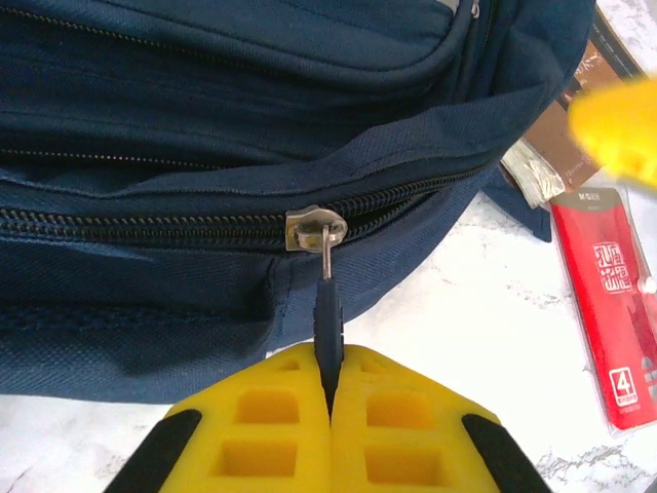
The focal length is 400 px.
What depth does the camera see the surface at (563, 248) at? Reply in plain English.
The depth is 27.5 cm.
How far off is the surface at (28, 200) from whoever took this picture? Reply in plain English.
9.3 cm from the camera.
Check whether the distance from the camera to the surface at (249, 104) is below 10 cm. (Y/N)
N.
